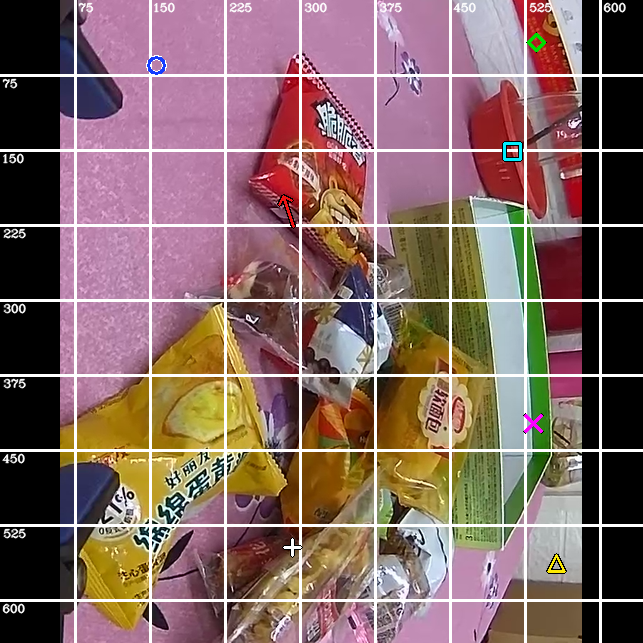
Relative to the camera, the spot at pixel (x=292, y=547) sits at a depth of 0.240 metres.
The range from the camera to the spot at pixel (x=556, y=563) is 0.893 metres.
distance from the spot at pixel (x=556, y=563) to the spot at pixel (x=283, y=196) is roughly 0.961 metres
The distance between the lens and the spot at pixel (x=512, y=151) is 0.575 metres.
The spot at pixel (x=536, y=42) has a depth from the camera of 0.684 metres.
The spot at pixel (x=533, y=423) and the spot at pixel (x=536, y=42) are 0.553 metres apart.
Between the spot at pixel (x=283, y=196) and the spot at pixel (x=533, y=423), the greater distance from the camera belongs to the spot at pixel (x=533, y=423).
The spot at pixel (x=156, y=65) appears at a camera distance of 0.228 metres.
